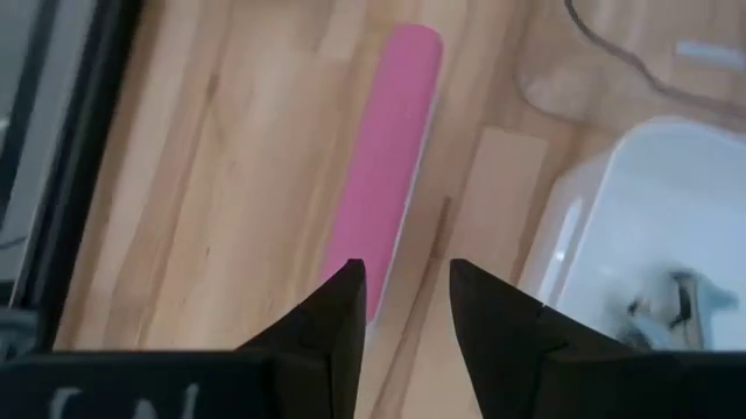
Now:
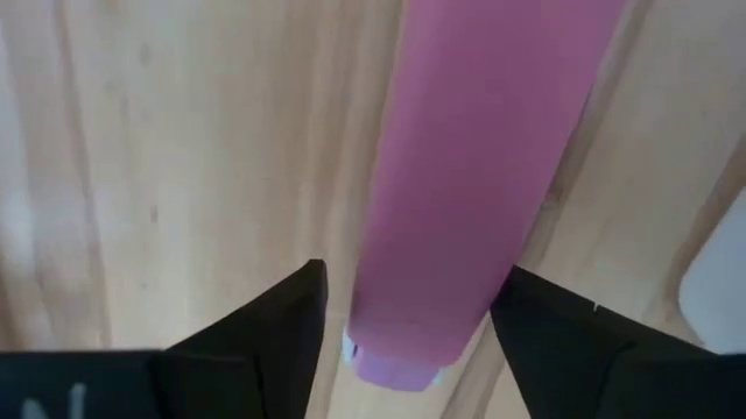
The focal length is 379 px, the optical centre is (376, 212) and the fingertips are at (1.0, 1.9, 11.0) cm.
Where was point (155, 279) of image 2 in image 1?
[194, 297]
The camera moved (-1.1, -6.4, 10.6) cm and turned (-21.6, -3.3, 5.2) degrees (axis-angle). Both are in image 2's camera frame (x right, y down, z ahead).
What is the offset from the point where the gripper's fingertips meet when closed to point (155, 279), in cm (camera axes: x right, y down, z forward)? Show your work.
In image 1: (194, 297)
Lens distortion: small
Without the rotation = (194, 297) rotated by (21.6, 3.3, -5.2) degrees = (225, 167)
Shift in y = 167 − 279 = -112 px
Pixels from centre = 167 − 212 = -45 px
Depth = (focal length × move down − pixels from centre × move ahead) / shift = (379 × (-6.4) − (-45) × 10.6) / (-112) = (-2425.6 − (-477)) / (-112) = -1948.6 / (-112) = 17.4 cm
Right of the camera = (x − centre x) × depth / focal length = (155 − 376) × 17.4 / 379 = -10.1 cm
Down from the camera = (y − centre y) × depth / focal length = (279 − 212) × 17.4 / 379 = 3.1 cm
From the fingertips = (right, down, depth) − fingertips = (-10.1, 3.1, 17.4) − (1.0, 1.9, 11.0) = (-11.1, 1.2, 6.4) cm
If I closed now, would that point be between the fingertips? no
